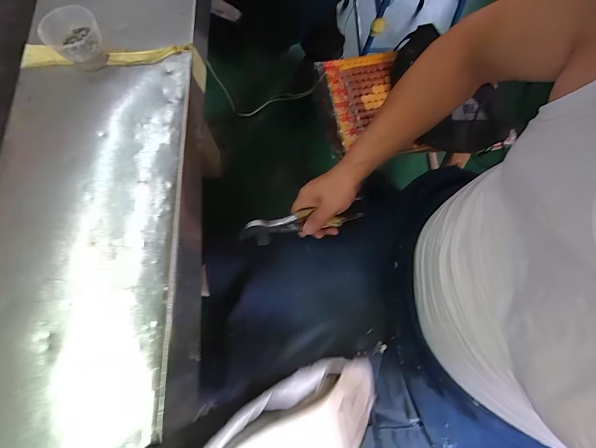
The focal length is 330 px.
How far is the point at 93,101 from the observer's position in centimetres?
41.8

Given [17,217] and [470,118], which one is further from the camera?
[470,118]

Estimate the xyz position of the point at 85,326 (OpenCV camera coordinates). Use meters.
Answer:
(-0.230, 0.111, 0.353)

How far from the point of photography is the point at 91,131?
0.40 m

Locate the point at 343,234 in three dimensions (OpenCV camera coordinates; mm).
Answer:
(72, 16, 520)

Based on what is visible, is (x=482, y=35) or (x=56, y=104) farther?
(x=56, y=104)

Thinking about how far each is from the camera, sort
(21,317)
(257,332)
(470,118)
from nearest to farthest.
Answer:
1. (21,317)
2. (257,332)
3. (470,118)

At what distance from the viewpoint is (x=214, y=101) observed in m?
1.01

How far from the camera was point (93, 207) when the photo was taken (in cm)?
38.2

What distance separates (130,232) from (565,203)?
42.0 cm

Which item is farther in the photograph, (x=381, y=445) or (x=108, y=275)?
(x=381, y=445)

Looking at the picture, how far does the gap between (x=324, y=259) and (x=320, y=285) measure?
0.148 feet

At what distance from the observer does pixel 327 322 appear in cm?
53.2

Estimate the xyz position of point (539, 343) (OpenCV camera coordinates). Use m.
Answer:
(0.192, 0.095, 0.260)

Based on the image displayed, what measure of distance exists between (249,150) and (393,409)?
88.9 centimetres

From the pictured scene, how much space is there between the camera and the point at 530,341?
267 millimetres

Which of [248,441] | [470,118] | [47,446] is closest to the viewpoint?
[248,441]

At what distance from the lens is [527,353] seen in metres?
0.27

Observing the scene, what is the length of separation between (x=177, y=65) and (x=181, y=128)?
9.1cm

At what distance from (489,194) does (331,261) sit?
257 mm

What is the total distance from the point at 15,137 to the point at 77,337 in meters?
0.27

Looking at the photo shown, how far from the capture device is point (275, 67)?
1.14m

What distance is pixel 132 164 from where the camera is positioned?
401mm
